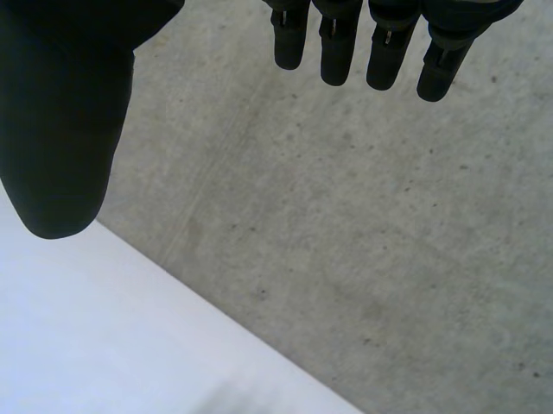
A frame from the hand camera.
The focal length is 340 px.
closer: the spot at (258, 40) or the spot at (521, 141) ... the spot at (521, 141)
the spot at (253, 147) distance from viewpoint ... 26 in
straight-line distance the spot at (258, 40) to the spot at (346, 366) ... 25 in
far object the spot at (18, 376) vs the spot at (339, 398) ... the spot at (339, 398)
